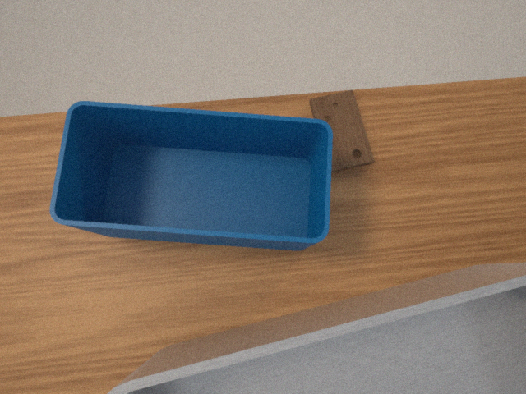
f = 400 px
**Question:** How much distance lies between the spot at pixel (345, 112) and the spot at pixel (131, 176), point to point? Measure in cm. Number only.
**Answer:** 22

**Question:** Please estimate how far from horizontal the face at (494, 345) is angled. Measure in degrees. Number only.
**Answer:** 0

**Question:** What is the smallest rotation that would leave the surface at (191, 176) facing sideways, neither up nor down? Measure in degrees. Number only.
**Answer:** 90

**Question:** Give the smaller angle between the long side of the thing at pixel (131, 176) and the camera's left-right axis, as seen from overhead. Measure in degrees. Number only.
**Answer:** 4

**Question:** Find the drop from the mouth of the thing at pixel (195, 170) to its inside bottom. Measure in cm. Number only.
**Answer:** 9

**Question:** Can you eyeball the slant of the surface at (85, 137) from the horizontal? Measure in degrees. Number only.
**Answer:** 90

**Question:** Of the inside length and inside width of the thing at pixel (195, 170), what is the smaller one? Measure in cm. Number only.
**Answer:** 9

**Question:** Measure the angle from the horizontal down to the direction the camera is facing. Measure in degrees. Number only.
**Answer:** 79

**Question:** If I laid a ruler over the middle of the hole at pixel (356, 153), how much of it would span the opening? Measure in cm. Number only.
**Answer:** 1

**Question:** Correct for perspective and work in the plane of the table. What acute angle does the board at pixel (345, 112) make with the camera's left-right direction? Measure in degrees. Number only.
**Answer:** 76

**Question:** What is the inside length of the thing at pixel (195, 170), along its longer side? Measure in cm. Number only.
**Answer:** 19

